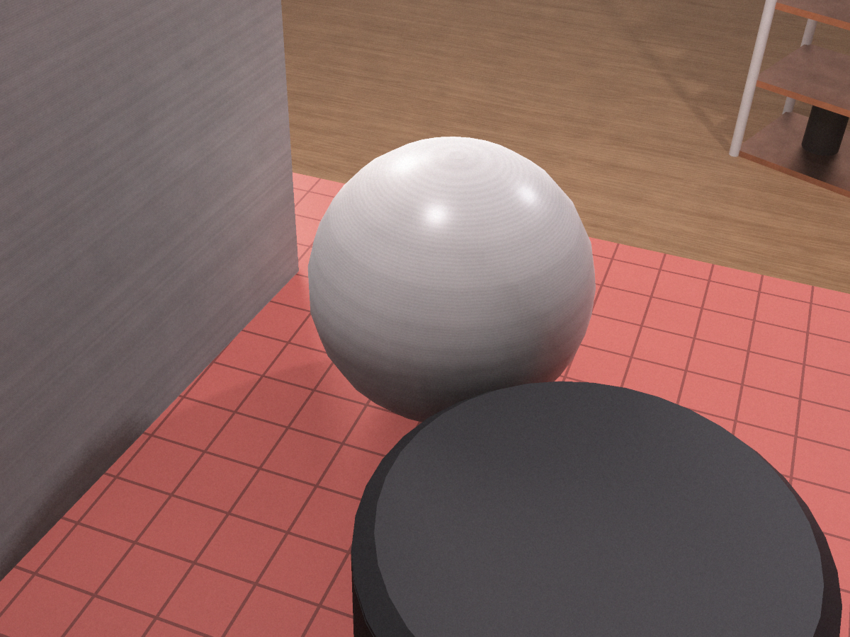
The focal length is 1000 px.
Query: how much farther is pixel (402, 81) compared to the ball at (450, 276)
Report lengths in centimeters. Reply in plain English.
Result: Pixel (402, 81) is more remote from the camera than the ball at (450, 276) by 200.1 cm.
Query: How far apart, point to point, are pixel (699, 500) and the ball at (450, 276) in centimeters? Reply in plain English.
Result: Between pixel (699, 500) and the ball at (450, 276), the distance is 6.4 cm.
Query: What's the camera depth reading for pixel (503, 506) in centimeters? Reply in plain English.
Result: The camera sees pixel (503, 506) at a depth of 17.8 cm.
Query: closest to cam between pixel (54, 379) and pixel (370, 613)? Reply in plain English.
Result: Between pixel (54, 379) and pixel (370, 613), the one that comes first in depth is pixel (370, 613).
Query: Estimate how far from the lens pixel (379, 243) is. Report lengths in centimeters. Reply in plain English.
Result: Pixel (379, 243) has a depth from the camera of 20.5 cm.
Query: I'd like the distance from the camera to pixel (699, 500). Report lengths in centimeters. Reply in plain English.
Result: The depth of pixel (699, 500) is 18.0 cm.
